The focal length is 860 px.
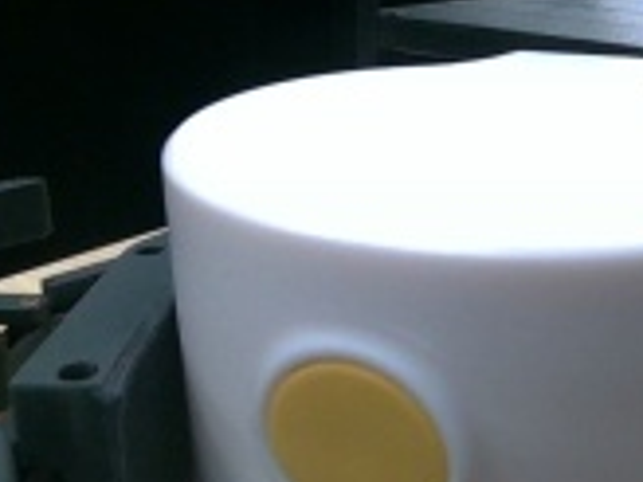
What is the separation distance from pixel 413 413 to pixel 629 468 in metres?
0.017

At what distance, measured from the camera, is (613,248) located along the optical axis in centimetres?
5.6

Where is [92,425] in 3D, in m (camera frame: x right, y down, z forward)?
(-0.019, 0.015, 0.074)

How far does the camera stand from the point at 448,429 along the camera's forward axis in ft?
0.199

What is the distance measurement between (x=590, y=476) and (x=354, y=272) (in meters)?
0.023

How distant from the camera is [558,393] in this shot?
5.9 centimetres

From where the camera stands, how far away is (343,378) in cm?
6.3

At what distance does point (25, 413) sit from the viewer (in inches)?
2.95

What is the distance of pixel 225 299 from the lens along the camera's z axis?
0.227 ft

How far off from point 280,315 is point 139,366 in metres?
0.020

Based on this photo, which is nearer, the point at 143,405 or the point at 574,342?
the point at 574,342

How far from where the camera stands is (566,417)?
2.35 inches

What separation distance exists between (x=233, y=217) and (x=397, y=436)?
20mm

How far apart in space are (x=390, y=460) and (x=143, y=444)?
2.7 centimetres

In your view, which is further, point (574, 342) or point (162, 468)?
point (162, 468)

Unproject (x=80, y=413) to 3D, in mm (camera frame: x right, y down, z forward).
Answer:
(-20, 14, 74)

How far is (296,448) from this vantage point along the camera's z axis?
0.222ft

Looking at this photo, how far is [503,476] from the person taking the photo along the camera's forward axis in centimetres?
6.2

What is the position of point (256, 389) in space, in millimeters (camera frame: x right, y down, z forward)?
(-5, 12, 69)
